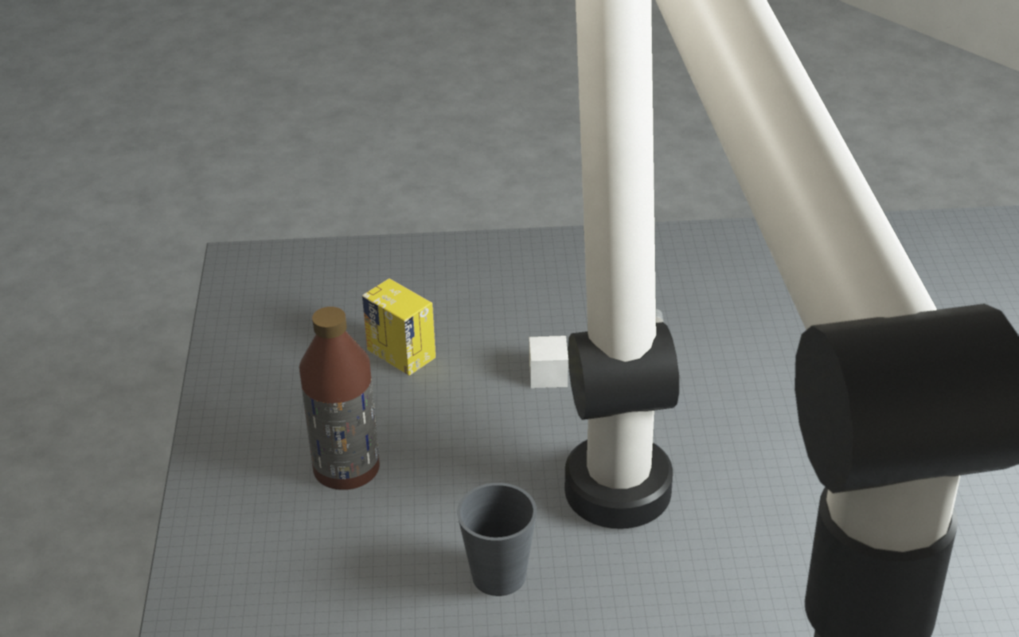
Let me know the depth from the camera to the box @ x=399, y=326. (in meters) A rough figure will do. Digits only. 1.6
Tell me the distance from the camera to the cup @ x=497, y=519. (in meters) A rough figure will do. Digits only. 1.4
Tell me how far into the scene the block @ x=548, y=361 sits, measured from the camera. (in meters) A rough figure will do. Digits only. 1.6
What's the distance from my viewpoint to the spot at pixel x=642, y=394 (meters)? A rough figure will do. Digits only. 1.3
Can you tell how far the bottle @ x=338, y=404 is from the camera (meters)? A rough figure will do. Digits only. 1.4
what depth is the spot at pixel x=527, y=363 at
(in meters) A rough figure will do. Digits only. 1.6
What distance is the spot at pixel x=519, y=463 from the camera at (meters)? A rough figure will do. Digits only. 1.5
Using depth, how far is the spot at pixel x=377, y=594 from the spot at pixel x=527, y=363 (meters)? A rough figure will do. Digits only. 0.3
